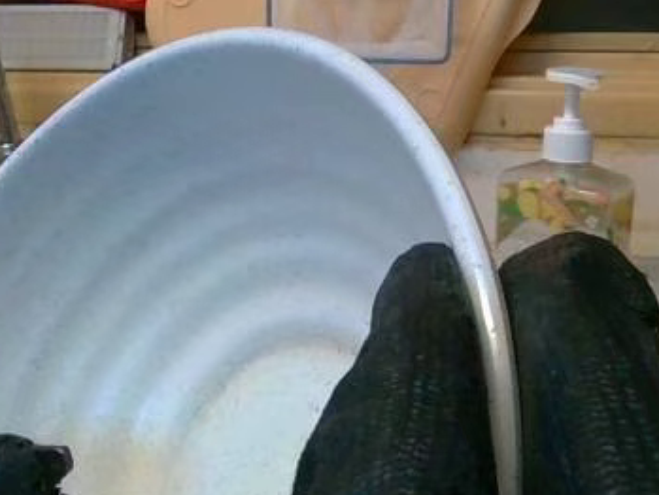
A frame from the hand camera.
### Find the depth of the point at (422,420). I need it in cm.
6.3 cm

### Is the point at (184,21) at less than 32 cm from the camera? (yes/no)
no

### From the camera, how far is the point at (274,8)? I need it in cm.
52.0 cm

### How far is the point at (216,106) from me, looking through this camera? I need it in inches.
6.0 in

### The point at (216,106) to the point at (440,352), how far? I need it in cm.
9.8 cm

